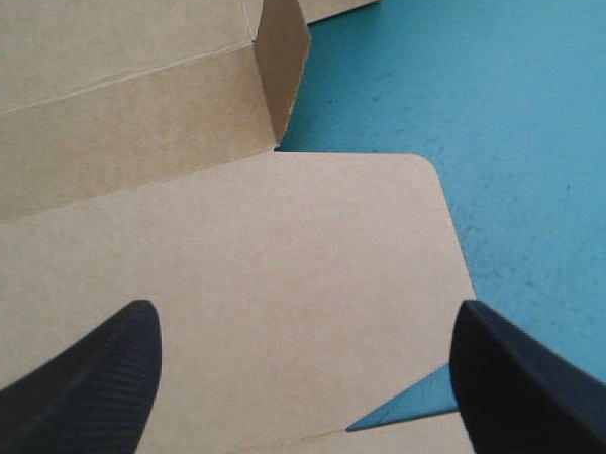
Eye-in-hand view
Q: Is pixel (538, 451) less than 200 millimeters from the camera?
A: Yep.
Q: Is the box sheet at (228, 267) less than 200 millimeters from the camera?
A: Nope.
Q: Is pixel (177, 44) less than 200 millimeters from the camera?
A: Nope.
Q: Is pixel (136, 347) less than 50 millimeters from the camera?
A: Nope.
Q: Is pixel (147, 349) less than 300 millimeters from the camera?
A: Yep.
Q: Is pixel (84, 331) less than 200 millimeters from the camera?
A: Nope.
